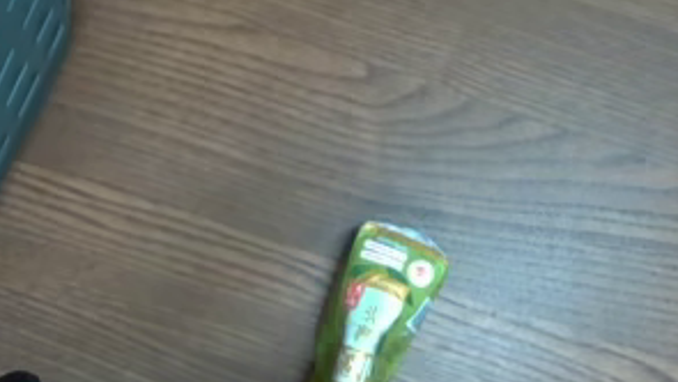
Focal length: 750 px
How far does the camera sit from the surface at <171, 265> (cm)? Close to 45.1 cm.
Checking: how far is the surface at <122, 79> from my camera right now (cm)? Approximately 47.0 cm.
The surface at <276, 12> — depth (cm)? About 47.7 cm from the camera.
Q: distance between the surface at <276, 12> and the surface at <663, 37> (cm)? I'd say 25.6 cm.
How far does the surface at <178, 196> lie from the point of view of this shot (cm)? Somewhere near 45.8 cm.
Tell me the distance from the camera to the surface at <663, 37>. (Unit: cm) It's roughly 47.4 cm from the lens.
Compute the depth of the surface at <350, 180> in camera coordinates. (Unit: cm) I'd say 45.9 cm.
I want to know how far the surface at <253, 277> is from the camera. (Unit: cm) It's 44.9 cm away.
